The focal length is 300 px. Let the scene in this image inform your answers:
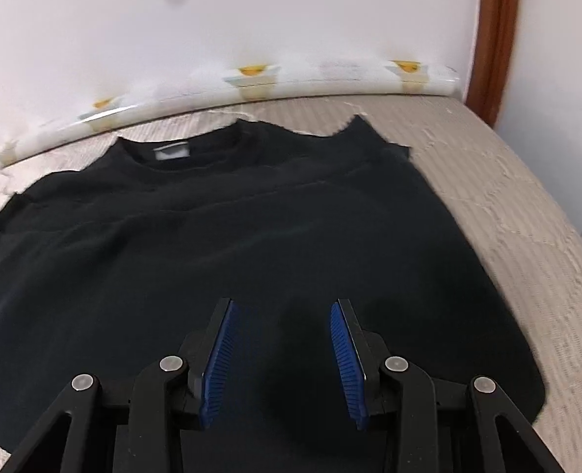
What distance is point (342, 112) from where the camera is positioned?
15.02 inches

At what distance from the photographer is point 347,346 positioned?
0.093m

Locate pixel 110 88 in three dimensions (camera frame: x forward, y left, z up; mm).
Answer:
(383, 289, 238)

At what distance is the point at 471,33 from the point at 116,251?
0.617m

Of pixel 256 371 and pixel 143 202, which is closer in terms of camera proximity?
pixel 256 371

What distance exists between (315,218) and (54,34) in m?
0.499

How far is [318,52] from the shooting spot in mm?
401

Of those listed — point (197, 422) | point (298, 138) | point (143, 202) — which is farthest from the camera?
point (298, 138)

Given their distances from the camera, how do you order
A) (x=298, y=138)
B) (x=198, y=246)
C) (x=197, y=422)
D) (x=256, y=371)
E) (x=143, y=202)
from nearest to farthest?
(x=197, y=422), (x=256, y=371), (x=198, y=246), (x=143, y=202), (x=298, y=138)

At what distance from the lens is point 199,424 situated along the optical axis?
63 mm

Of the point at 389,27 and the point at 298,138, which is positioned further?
the point at 389,27

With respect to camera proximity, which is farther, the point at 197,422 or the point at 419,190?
the point at 419,190

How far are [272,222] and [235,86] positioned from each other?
0.849 feet

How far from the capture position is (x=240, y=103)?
1.340ft

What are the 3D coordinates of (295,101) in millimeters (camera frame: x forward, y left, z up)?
(406, -7, 193)

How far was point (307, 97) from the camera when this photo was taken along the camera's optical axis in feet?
1.348

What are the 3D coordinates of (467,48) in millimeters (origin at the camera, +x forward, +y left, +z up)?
(405, -324, 336)

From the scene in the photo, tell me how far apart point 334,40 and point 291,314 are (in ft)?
1.336

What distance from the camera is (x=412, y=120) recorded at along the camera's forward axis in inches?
14.56

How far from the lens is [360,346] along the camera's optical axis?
8.7 cm

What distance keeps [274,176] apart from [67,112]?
415 millimetres

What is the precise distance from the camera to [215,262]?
0.670ft
